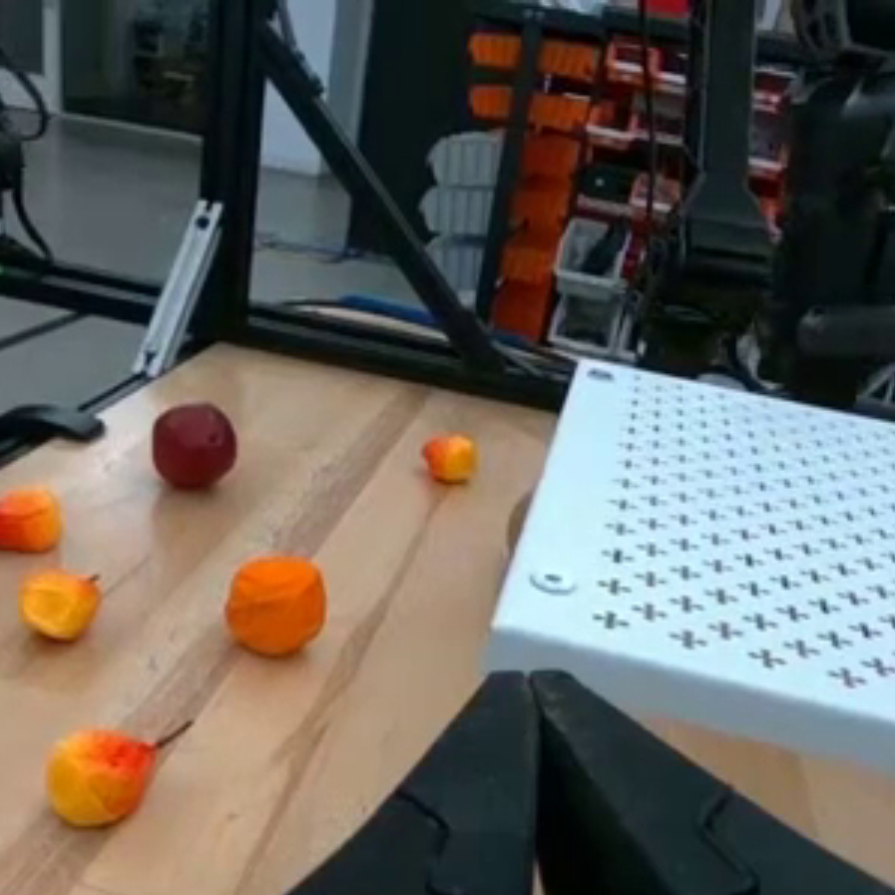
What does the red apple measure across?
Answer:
4.3 centimetres.
